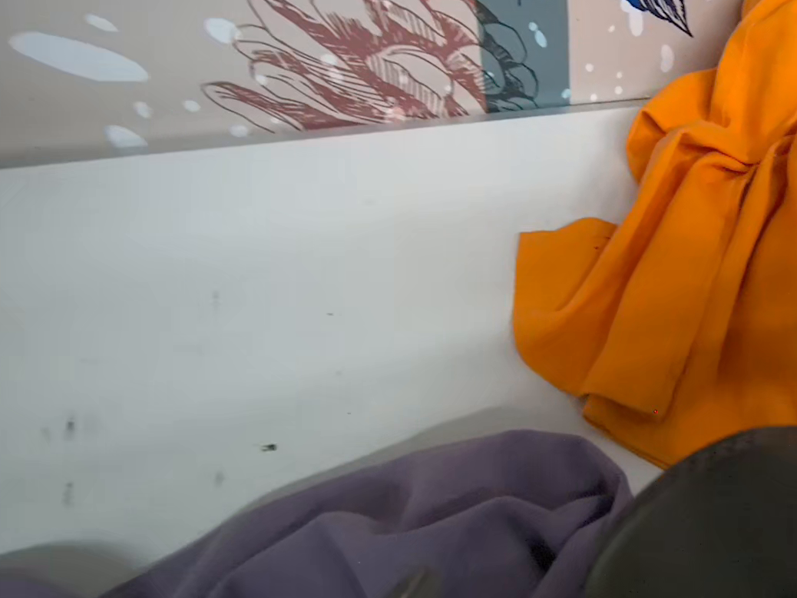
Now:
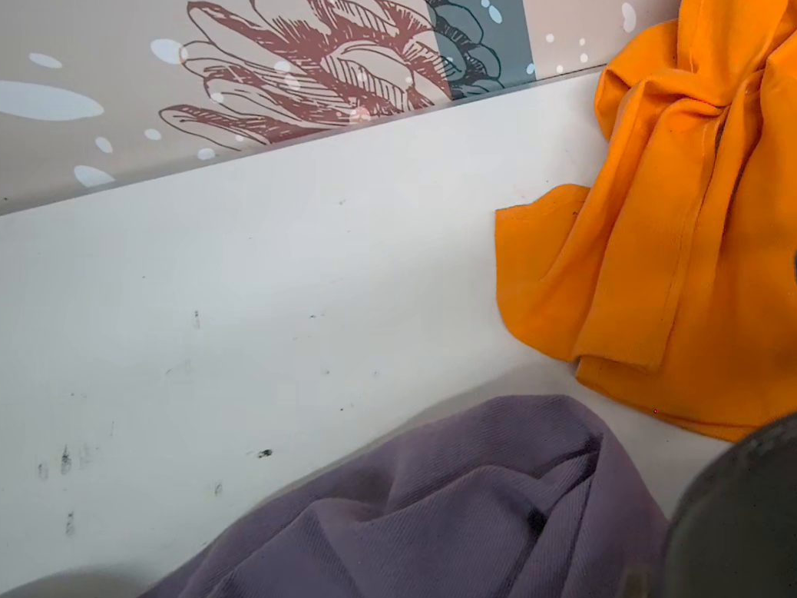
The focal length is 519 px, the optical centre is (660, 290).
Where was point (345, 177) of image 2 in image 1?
[375, 177]
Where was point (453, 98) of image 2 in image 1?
[487, 111]
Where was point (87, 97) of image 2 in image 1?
[134, 62]
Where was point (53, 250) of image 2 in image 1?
[80, 209]
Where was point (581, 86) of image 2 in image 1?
[614, 120]
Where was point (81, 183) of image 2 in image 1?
[112, 143]
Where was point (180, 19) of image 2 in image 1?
[239, 2]
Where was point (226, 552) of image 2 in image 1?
[226, 547]
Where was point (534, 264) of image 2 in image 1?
[552, 292]
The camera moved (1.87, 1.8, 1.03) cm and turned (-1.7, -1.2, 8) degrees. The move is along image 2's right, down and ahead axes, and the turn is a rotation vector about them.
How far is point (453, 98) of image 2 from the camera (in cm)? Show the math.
In image 1: (487, 111)
Lens distortion: small, but non-square pixels can throw off triangulation
Depth: about 51.9 cm
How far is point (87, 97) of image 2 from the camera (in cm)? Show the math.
In image 1: (134, 62)
Lens distortion: small, but non-square pixels can throw off triangulation
Depth: about 38.1 cm
